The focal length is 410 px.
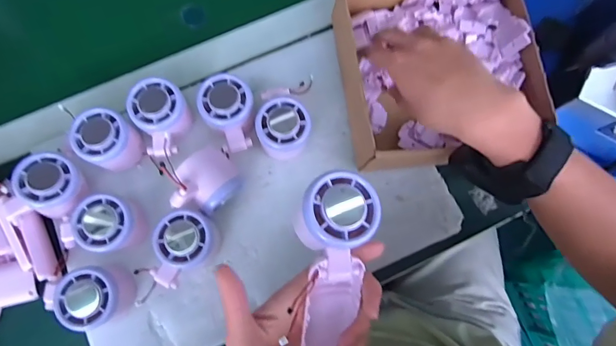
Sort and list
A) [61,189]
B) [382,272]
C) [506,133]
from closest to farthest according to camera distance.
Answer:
[506,133] → [61,189] → [382,272]

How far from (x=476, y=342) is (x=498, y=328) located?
5.7 cm

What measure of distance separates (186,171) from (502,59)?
361 millimetres

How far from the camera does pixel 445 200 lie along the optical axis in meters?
0.456

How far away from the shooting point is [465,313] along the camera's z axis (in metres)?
0.577

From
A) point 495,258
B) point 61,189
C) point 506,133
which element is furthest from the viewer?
point 495,258

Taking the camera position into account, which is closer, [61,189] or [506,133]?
[506,133]

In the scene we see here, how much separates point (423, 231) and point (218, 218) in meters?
0.223

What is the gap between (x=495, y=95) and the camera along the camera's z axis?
322 mm

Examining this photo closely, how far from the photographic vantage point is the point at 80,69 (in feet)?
3.084

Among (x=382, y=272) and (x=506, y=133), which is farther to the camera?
(x=382, y=272)

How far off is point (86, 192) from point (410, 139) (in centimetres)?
35.9

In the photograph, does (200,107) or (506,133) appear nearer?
(506,133)

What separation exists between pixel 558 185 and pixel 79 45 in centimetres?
97.2

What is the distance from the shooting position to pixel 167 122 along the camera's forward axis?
41.5 cm

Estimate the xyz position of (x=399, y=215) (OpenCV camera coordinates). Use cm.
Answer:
(10.0, 4.7, 45.1)

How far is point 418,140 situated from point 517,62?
138 mm

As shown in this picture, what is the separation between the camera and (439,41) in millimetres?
366

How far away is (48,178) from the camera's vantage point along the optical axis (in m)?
0.390

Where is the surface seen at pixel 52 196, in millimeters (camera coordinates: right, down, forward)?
(-243, 23, 386)

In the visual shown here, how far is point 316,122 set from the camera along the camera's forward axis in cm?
47.4

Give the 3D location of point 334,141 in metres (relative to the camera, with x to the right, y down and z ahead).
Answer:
(0.030, -0.036, 0.470)

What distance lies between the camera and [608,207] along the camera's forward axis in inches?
12.69
